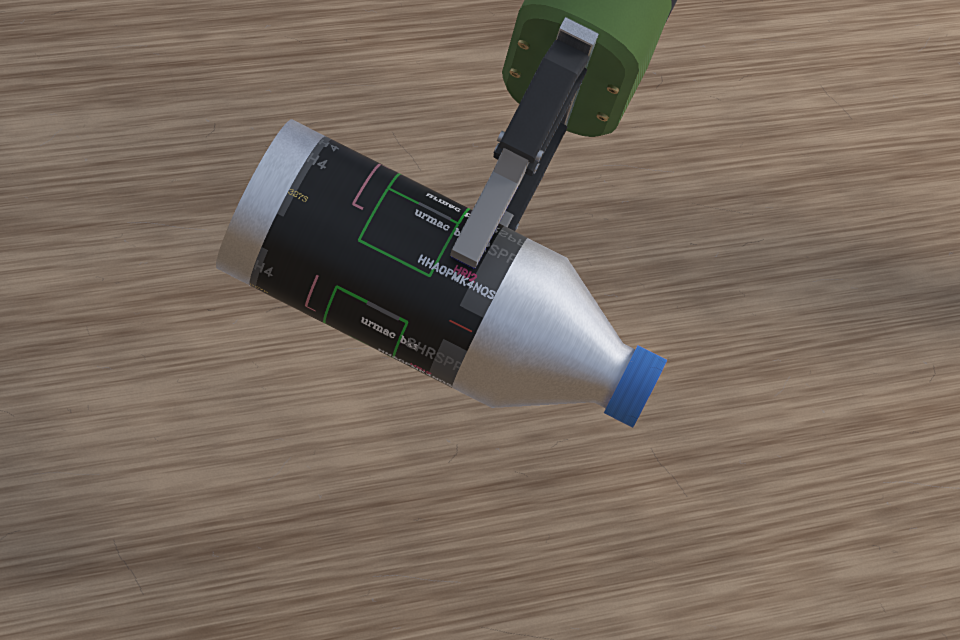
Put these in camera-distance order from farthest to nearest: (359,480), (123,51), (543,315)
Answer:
1. (123,51)
2. (359,480)
3. (543,315)

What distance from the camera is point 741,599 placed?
1.41 m

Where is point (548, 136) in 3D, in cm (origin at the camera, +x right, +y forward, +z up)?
(2.7, 129.8, 7.1)

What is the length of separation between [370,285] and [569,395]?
0.09m

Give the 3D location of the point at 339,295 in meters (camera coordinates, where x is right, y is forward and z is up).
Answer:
(-0.054, 1.298, 0.009)

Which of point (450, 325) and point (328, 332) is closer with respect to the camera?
point (450, 325)

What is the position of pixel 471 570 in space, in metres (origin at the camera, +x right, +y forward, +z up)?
(-0.004, 1.394, -0.104)

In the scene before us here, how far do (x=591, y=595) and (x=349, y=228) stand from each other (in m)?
0.21

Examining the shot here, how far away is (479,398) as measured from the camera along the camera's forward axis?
1.31 m

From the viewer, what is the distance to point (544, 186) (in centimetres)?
165.2

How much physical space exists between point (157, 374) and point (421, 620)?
183mm

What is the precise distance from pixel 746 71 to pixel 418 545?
0.48 metres

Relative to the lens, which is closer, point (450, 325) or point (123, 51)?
point (450, 325)

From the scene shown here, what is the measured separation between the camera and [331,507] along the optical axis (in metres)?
1.41

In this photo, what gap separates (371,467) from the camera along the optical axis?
143.8 centimetres

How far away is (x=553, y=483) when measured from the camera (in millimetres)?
1454

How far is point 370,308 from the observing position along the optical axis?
1.30 metres

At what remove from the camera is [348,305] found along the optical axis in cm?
129.9

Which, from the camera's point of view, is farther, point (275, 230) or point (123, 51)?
point (123, 51)

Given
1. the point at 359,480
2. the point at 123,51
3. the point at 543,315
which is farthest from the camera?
the point at 123,51

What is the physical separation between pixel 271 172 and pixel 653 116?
1.537 ft

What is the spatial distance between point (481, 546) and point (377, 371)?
123 mm

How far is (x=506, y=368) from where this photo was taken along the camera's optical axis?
129.2 centimetres
